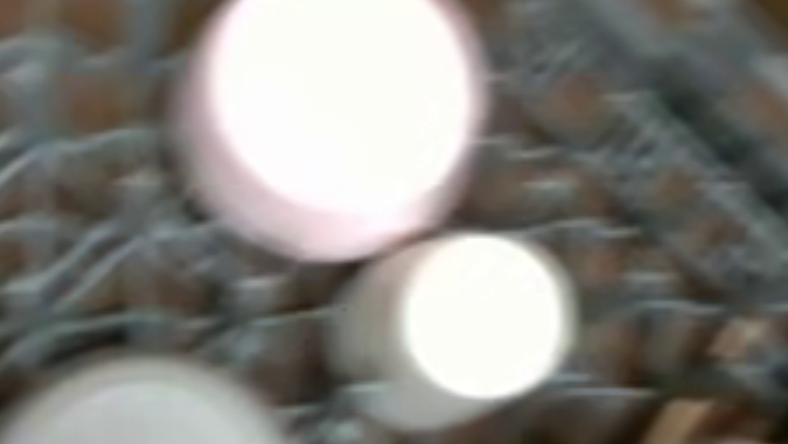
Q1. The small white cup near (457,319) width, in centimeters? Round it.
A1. 6cm

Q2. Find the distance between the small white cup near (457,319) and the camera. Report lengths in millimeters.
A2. 386mm

